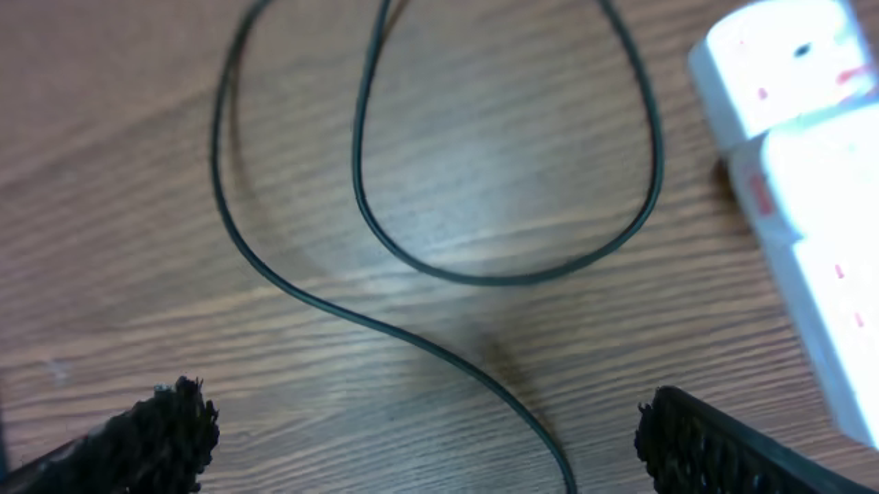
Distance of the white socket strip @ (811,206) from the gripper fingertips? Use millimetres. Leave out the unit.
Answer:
170
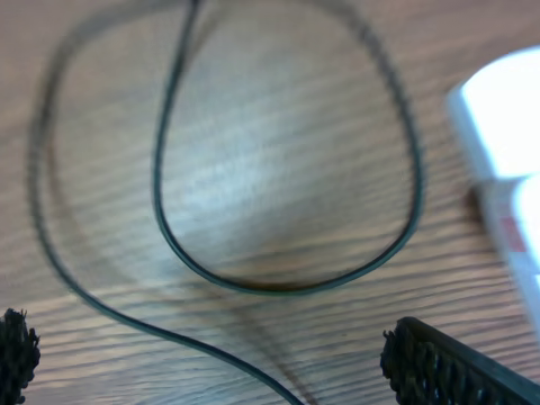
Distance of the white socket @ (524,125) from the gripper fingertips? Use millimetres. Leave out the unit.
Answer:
197
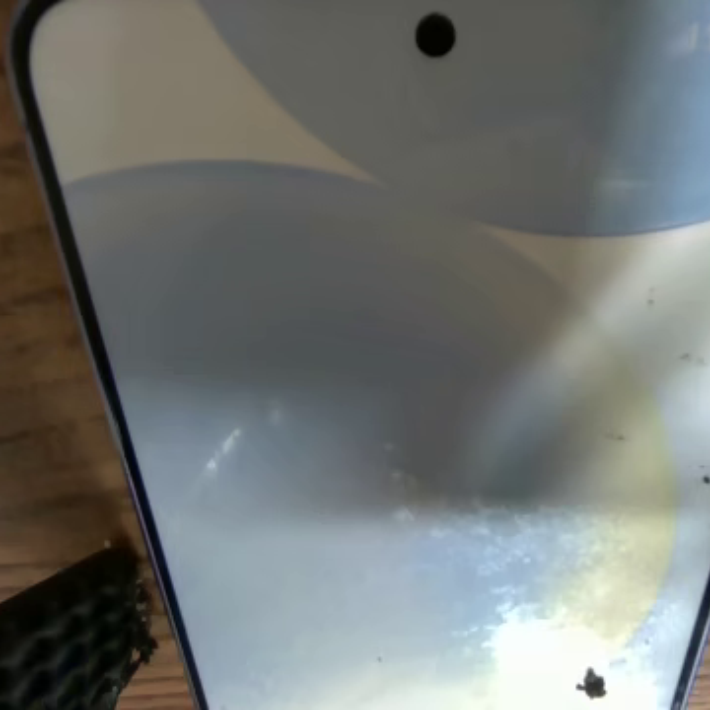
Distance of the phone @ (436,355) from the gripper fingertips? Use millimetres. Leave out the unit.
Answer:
38
